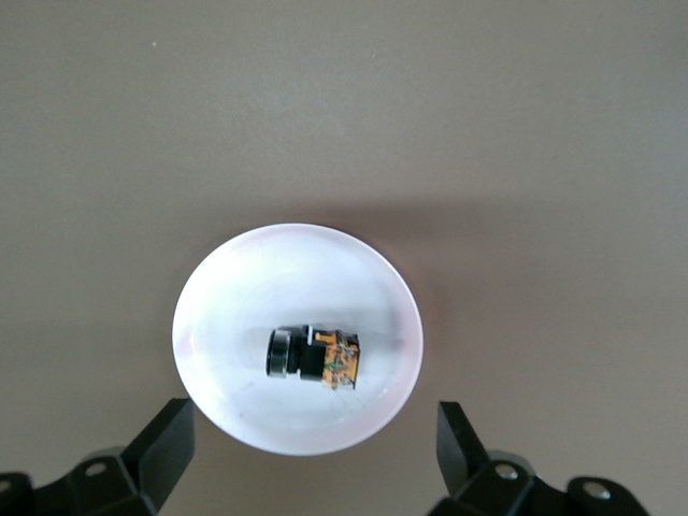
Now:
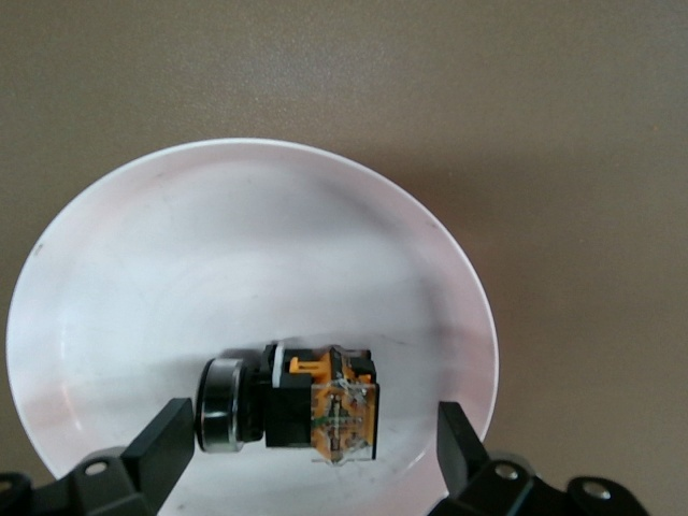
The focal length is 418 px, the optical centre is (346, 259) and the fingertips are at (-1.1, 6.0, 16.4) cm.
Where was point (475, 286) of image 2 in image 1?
[412, 306]
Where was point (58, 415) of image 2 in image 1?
[187, 352]
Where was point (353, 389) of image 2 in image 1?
[346, 350]
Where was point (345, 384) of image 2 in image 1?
[343, 347]
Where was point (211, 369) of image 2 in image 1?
[275, 335]
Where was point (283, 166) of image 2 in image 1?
[320, 236]
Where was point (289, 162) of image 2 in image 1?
[323, 235]
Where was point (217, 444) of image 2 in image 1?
[276, 373]
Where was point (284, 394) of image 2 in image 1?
[312, 349]
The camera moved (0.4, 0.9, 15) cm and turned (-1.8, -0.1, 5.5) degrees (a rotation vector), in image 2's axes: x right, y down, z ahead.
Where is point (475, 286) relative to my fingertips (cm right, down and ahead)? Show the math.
Match in image 1: (412, 306)
Lens distortion: small
Corrected for the turn = (412, 306) rotated by (1.8, 0.1, -5.5) degrees = (416, 286)
Disparity in x = 416 - 475 = -59 px
Pixels from centre = 416 - 346 = 70 px
Depth = (focal length * move right - pixels from centre * move ahead) / disparity = (418 * 0.4 - 70 * 15) / (-59) = (167.2 - 1050) / (-59) = -882.8 / (-59) = 15.0 cm
Right of the camera = (x - centre x) * depth / focal length = (475 - 346) * 15.0 / 418 = 4.6 cm
Down from the camera = (y - centre y) * depth / focal length = (286 - 259) * 15.0 / 418 = 1.0 cm
From the fingertips = (right, down, depth) - fingertips = (4.6, 1.0, 15.0) - (-1.1, 6.0, 16.4) = (5.7, -5.0, -1.4) cm
Between the fingers? no
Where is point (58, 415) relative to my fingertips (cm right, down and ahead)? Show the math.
Match in image 1: (187, 352)
Lens distortion: small
Corrected for the turn = (187, 352) rotated by (1.8, 0.1, -5.5) degrees = (198, 353)
Disparity in x = 198 - 58 = 140 px
Pixels from centre = 198 - 346 = -148 px
Depth = (focal length * move right - pixels from centre * move ahead) / disparity = (418 * 0.4 - (-148) * 15) / 140 = (167.2 - (-2220)) / 140 = 2387.2 / 140 = 17.1 cm
Right of the camera ~ -12.0 cm
Down from the camera ~ 6.5 cm
From the fingertips = (right, down, depth) - fingertips = (-12.0, 6.5, 17.1) - (-1.1, 6.0, 16.4) = (-10.9, 0.5, 0.7) cm
Between the fingers? no
